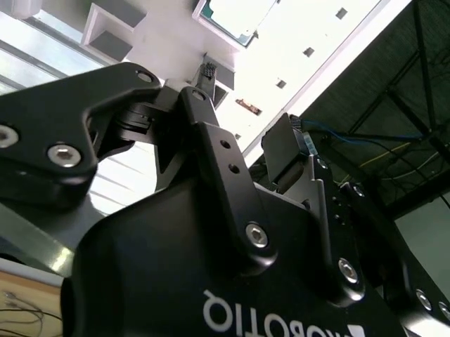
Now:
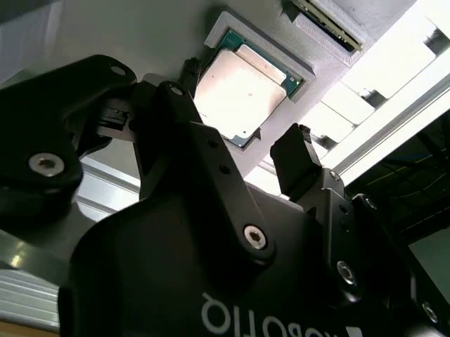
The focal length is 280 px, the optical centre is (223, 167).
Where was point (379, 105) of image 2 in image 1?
[342, 17]
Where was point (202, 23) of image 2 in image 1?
out of view
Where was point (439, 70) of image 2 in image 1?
out of view
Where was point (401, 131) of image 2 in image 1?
[359, 38]
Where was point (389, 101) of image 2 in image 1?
[349, 13]
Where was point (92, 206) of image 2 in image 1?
hidden
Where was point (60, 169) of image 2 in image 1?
on the gripper
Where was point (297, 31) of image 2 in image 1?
out of view
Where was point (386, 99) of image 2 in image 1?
[347, 12]
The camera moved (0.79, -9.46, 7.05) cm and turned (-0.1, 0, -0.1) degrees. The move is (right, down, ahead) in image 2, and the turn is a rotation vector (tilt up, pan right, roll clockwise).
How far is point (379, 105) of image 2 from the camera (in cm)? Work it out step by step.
In image 1: (342, 17)
Lens distortion: small
Corrected for the turn = (342, 17) rotated by (0.1, 0, 0.1) degrees = (342, 17)
Shift in y = 17 − 105 = -88 px
Pixels from centre = 17 − 167 = -150 px
Depth = (focal length × move down − pixels from centre × move ahead) ÷ shift = (280 × (-9.46) − (-150) × 7.05) ÷ (-88) = (-2648.8 − (-1057.5)) ÷ (-88) = -1591.3 ÷ (-88) = 18.1 cm
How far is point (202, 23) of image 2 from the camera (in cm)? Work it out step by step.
In image 1: out of view, so can't triangulate
Estimated depth ≈ 13.8 cm
